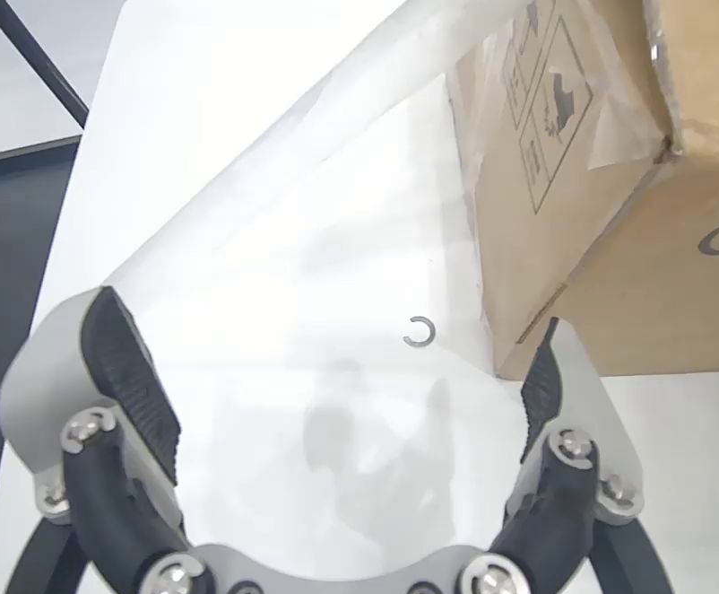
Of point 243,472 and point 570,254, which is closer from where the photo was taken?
point 570,254

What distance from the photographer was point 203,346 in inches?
9.82

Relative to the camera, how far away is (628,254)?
11.4 centimetres

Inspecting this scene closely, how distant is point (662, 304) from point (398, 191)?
17.5cm

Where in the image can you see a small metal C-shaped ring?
(420,332)

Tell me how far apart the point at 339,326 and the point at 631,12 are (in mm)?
185

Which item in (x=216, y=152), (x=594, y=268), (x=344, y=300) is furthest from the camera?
(x=216, y=152)

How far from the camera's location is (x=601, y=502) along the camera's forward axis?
0.079 meters

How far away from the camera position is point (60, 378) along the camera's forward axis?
8.1 cm

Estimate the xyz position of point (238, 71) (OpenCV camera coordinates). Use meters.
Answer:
(-0.101, -0.189, 0.352)

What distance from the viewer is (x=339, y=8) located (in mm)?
375

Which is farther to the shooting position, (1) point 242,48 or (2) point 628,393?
(1) point 242,48

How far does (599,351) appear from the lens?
18.3cm

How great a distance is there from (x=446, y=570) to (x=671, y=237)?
0.315 ft

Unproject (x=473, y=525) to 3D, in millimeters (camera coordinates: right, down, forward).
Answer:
(54, 107, 200)

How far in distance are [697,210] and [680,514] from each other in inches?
6.61

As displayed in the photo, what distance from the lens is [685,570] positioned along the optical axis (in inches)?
7.21

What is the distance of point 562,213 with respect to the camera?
12.9 cm
